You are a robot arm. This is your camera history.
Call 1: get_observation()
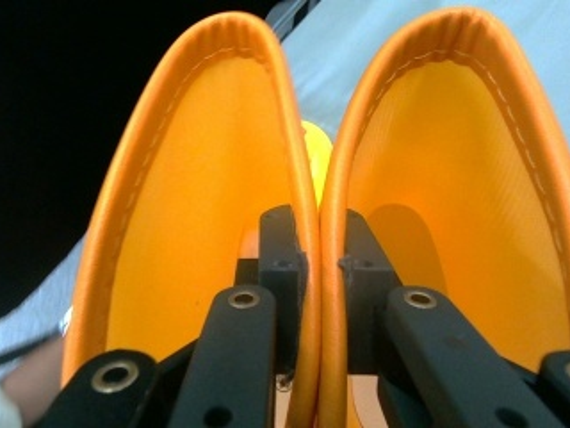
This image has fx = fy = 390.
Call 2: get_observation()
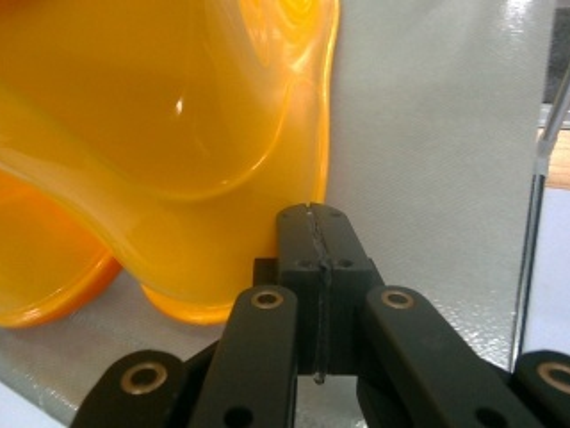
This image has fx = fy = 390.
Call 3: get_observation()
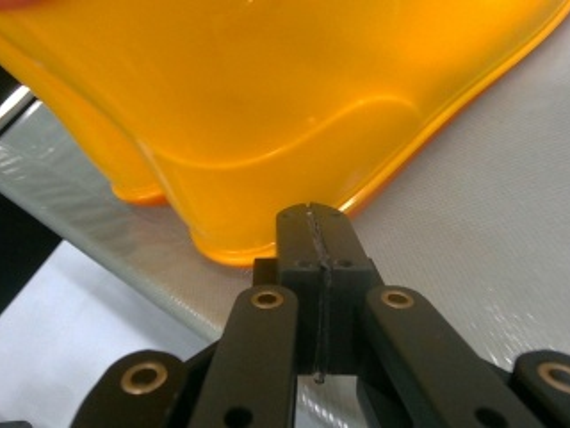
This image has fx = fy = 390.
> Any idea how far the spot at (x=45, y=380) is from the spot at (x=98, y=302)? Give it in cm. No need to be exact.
9 cm
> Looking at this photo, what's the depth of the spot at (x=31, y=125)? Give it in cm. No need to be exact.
28 cm
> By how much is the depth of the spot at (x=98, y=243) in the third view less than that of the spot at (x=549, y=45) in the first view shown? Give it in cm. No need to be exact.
39 cm
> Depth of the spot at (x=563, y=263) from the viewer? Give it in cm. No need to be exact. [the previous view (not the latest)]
27 cm
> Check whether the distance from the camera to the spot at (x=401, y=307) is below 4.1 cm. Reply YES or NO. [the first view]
NO
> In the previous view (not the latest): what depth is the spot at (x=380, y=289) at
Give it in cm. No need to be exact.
8 cm
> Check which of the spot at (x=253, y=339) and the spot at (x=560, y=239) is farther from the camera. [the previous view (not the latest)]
the spot at (x=560, y=239)
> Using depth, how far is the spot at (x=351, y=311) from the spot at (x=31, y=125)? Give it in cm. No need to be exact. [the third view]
30 cm
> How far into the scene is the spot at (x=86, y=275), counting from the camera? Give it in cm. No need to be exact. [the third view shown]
45 cm
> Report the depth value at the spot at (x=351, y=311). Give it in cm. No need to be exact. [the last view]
8 cm
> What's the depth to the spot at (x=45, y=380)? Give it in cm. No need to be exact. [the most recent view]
39 cm
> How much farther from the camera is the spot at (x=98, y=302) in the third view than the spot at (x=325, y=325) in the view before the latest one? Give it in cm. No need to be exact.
33 cm
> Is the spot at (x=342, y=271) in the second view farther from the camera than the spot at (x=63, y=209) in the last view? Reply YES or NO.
NO
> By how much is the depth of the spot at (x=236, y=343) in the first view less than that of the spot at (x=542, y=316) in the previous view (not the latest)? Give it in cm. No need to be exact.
20 cm
